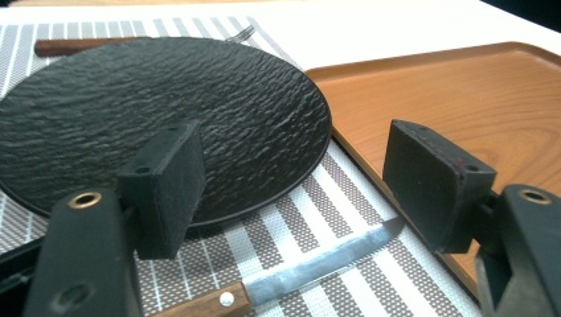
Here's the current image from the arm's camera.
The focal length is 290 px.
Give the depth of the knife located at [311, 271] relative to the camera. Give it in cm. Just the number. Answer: 17
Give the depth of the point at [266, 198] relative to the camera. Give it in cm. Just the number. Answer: 18
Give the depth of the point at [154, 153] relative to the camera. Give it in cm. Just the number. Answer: 8
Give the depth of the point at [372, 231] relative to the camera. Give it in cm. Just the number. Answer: 19
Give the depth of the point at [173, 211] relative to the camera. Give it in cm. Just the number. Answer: 8
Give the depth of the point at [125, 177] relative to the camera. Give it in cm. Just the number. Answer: 7
